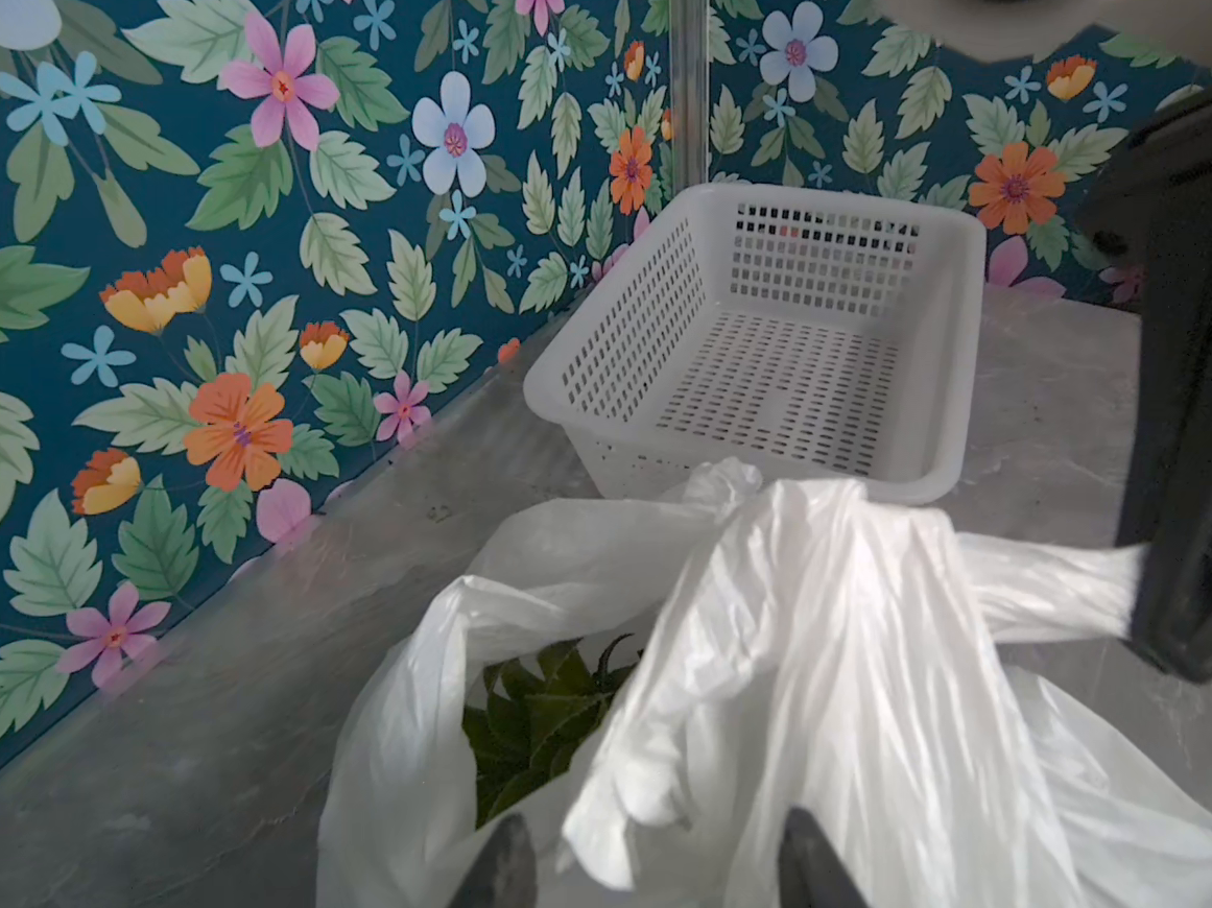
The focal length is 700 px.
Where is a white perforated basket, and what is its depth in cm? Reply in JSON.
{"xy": [771, 336], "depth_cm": 67.7}
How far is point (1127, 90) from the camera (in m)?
0.636
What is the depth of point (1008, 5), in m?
0.111
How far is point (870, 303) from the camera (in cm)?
64.4
